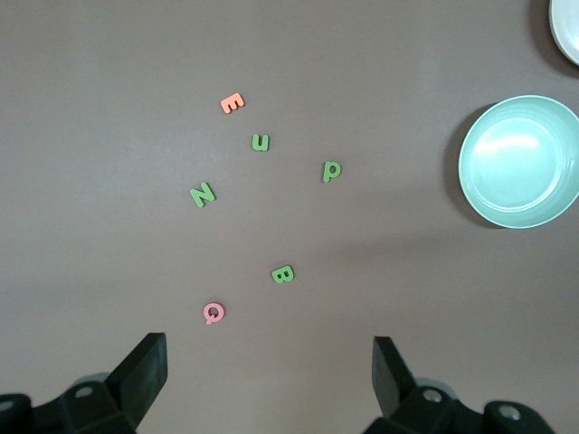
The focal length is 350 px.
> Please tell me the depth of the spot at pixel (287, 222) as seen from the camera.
56.1 cm
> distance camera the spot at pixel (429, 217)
55.9 cm
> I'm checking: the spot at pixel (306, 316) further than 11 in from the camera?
yes
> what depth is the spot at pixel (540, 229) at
56.1 cm
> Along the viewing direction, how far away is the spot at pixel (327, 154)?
54.7 cm
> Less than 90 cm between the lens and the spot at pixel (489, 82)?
yes
